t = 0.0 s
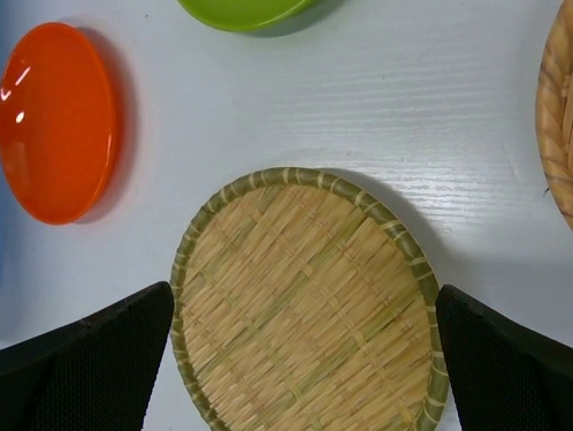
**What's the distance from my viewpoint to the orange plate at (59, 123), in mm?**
372

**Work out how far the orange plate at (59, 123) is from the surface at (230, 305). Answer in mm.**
215

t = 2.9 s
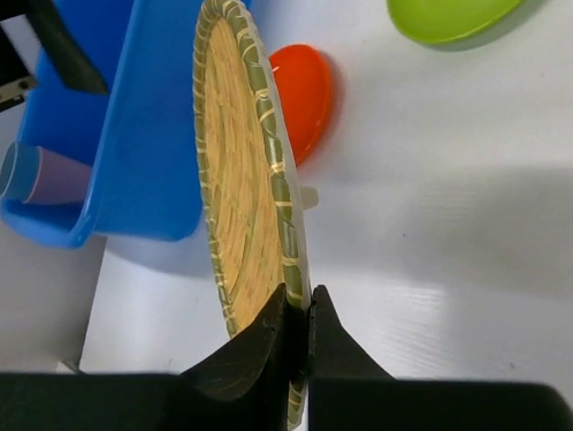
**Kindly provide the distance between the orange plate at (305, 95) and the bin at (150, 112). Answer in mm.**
169

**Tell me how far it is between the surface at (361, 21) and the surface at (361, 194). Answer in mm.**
180

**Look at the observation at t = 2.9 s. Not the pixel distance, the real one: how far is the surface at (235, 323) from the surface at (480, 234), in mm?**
184

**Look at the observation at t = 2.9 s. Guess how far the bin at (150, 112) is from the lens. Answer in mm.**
503

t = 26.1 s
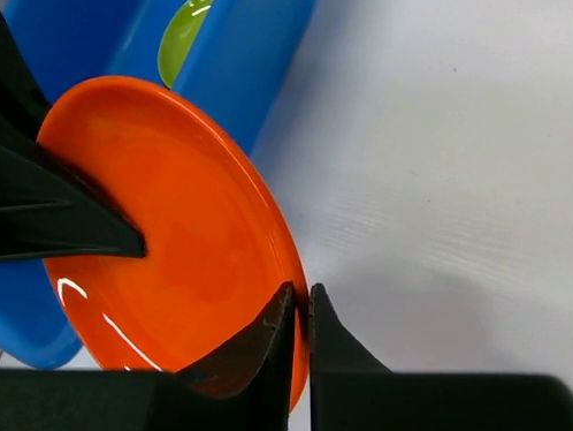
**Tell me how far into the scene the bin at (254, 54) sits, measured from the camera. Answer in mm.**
452

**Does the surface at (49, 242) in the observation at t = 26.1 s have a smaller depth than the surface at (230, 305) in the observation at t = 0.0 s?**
Yep.

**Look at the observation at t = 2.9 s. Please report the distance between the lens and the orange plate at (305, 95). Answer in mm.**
477

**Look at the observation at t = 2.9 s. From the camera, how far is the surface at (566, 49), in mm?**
296

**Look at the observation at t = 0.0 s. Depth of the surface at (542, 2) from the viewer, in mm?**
188

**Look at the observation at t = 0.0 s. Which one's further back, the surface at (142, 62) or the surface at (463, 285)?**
surface at (142, 62)

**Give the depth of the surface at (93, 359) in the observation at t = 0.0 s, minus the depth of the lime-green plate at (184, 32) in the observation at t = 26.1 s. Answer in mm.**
-471

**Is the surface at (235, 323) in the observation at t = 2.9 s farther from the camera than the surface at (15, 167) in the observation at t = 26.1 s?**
Yep.

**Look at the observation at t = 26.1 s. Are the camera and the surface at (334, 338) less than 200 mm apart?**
Yep.

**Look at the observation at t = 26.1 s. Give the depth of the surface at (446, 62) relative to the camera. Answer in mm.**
435

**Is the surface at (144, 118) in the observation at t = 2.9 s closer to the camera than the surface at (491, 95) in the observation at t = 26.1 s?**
Nope.

